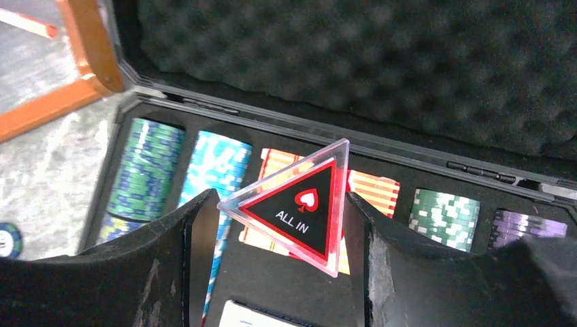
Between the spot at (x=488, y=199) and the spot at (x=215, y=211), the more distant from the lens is the spot at (x=488, y=199).
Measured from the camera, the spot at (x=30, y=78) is 29 cm away.
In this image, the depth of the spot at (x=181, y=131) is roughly 21 cm.
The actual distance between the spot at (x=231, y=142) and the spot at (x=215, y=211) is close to 7 cm.
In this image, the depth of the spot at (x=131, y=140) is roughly 20 cm.
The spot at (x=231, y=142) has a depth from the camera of 20 cm.
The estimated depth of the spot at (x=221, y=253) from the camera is 20 cm.
